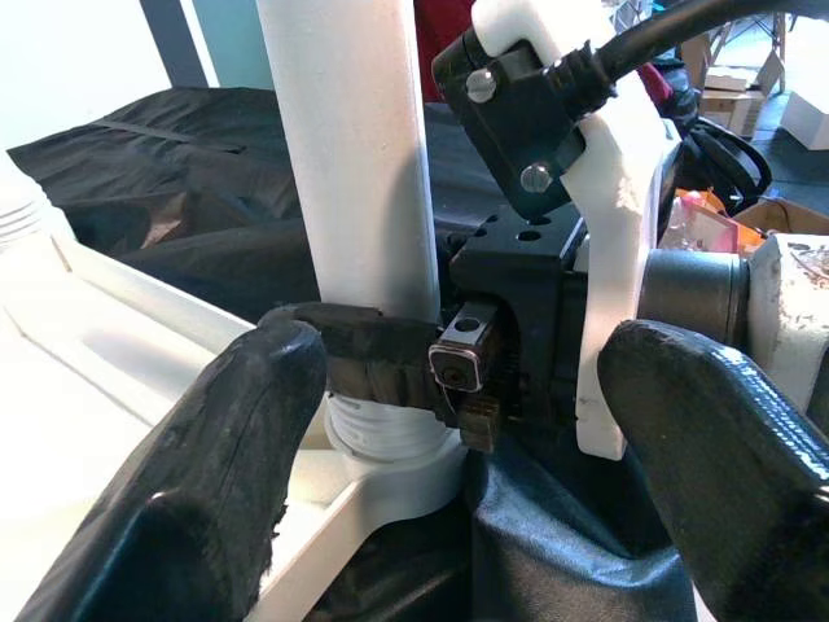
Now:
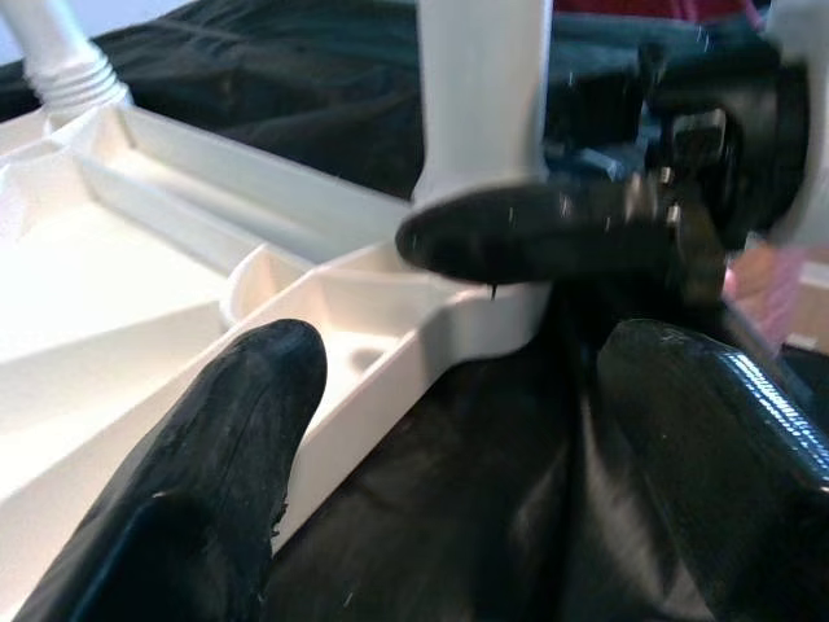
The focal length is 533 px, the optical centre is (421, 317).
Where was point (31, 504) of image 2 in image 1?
out of view
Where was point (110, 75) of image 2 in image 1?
[45, 203]
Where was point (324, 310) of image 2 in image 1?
hidden
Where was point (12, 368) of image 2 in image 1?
out of view
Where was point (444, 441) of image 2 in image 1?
[372, 615]
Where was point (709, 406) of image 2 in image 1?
on the gripper
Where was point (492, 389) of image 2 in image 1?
[420, 549]
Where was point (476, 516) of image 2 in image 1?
out of view
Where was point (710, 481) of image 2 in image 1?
on the gripper
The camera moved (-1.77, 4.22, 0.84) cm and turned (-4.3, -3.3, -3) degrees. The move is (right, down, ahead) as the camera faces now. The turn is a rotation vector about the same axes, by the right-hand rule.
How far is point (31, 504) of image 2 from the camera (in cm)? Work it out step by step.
Same point in image 1: out of view, so can't triangulate
Depth by eye ≈ 13.2 cm
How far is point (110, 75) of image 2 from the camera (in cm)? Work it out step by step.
Same point in image 1: (45, 203)
Lens distortion: small
Without the rotation = (45, 203) rotated by (4.3, 3.3, 3) degrees = (90, 147)
Disparity in y = 147 − 75 = 72 px
Pixels from centre = 147 − 317 = -170 px
Depth = (focal length × move down − pixels from centre × move ahead) / disparity = (533 × 4.22 − (-170) × 0.84) / 72 = (2249.26 − (-142.8)) / 72 = 2392.06 / 72 = 33.2 cm
